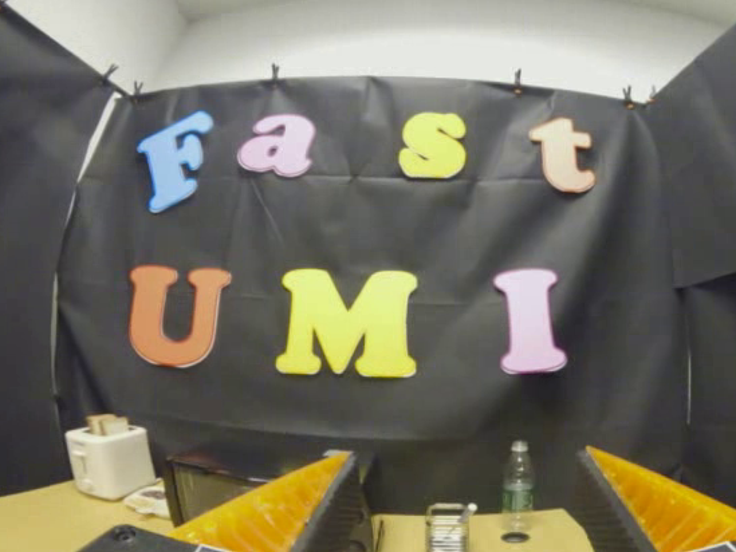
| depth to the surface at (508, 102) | 130 cm |
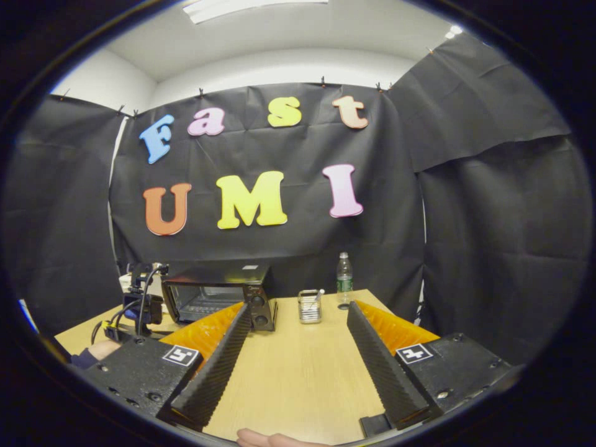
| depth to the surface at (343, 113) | 103 cm |
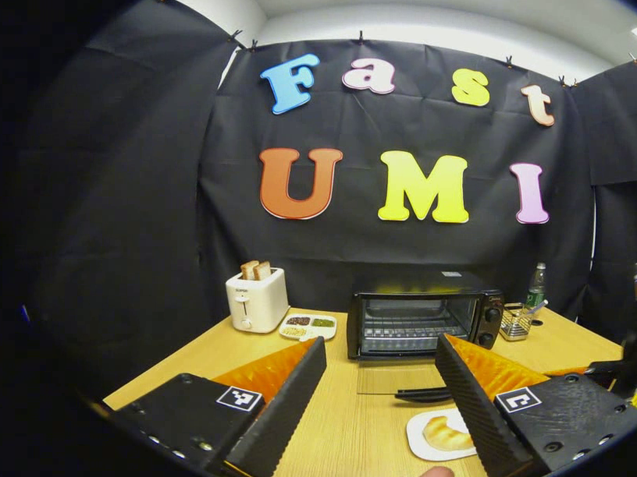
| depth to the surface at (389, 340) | 48 cm |
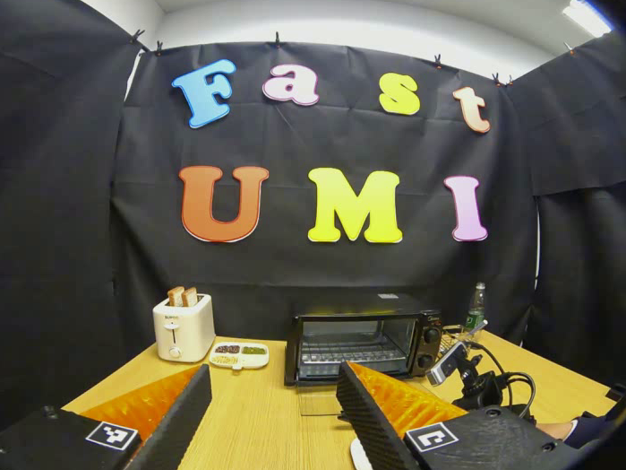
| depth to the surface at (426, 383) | 53 cm |
